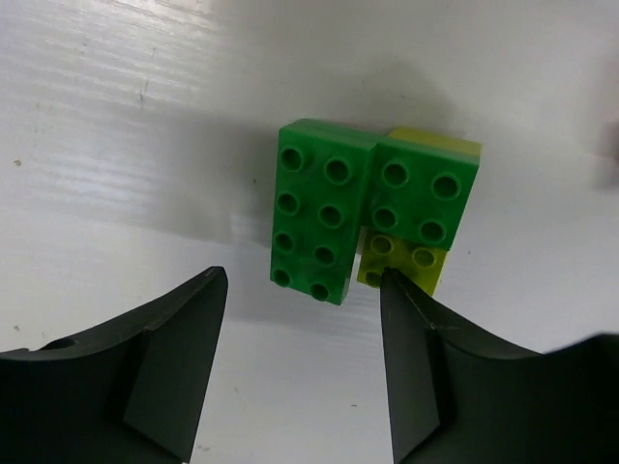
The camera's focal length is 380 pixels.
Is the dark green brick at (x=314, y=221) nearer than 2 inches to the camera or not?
No
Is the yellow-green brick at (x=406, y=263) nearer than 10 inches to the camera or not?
Yes
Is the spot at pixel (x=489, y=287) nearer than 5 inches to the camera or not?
No
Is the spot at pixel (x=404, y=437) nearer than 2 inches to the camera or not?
No
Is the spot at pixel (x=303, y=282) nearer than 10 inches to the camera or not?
Yes
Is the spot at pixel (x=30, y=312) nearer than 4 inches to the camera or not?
No
